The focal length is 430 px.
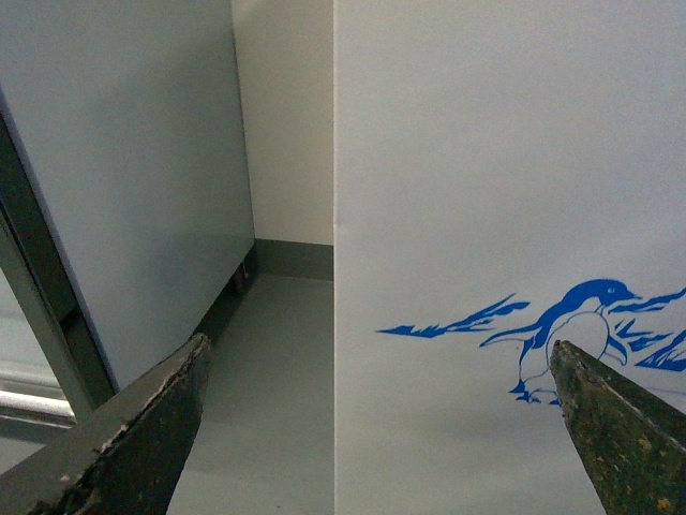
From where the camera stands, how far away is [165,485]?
0.081 m

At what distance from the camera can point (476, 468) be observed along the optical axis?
42.0 cm

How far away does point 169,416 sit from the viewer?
8.0cm

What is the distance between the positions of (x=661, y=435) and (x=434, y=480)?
420 mm

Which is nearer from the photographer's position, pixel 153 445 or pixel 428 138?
pixel 153 445

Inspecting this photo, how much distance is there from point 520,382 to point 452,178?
0.194 m

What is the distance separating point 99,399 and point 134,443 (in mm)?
588

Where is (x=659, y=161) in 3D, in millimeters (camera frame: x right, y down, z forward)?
(181, -58, 242)

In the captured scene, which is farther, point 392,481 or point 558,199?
point 392,481

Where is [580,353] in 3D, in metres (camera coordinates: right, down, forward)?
(0.052, 0.020, 0.092)

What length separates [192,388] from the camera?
0.290 feet

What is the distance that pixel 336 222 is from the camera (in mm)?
297

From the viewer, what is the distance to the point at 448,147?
25.5cm

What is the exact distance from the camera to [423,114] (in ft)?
0.808

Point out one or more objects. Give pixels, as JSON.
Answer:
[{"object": "grey cabinet", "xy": [129, 181]}]

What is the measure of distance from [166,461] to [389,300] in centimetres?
25.9

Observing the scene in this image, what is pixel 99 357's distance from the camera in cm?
55.0

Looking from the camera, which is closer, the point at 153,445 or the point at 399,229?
the point at 153,445
